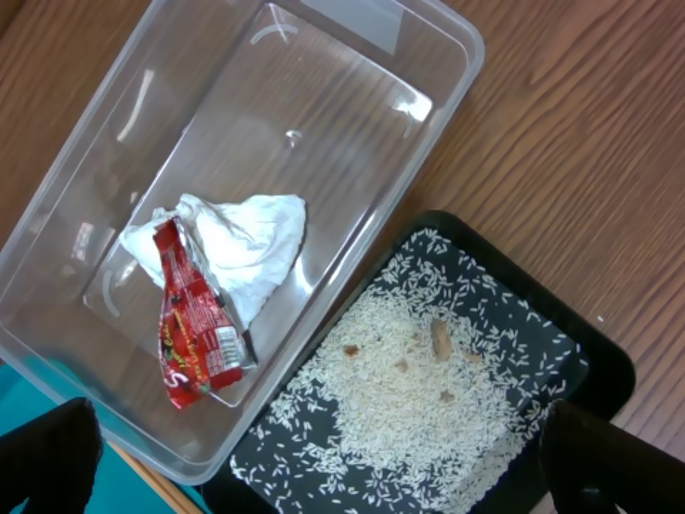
the crinkled red snack wrapper z-depth	33.3 centimeters
crumpled white tissue (x, y)	(246,234)
shallow black tray (x, y)	(601,356)
